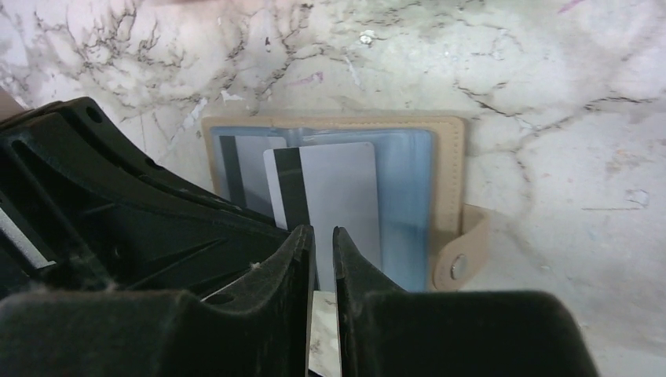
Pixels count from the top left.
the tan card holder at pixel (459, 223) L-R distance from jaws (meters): 0.064 to the right
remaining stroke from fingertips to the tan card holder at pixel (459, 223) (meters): 0.010
